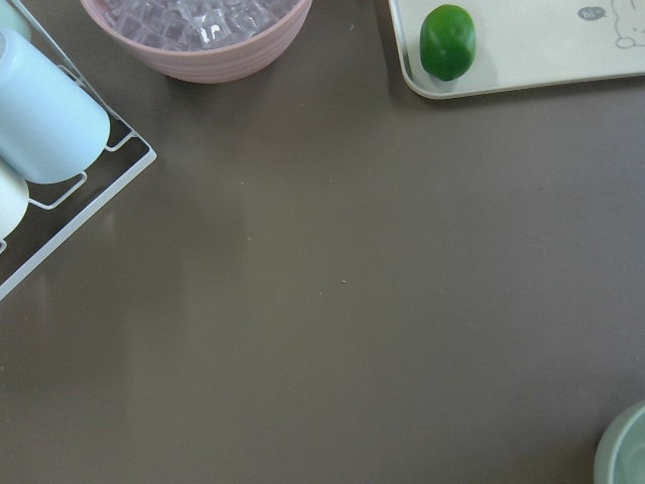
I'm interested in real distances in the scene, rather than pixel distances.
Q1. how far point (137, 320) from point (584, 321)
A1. They're about 371 mm apart.

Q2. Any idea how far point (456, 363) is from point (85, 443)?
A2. About 299 mm, straight-line.

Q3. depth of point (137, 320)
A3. About 387 mm.

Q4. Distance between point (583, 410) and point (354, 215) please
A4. ~244 mm

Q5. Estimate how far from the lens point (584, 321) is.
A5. Roughly 391 mm from the viewpoint.

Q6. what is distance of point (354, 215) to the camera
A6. Approximately 411 mm.

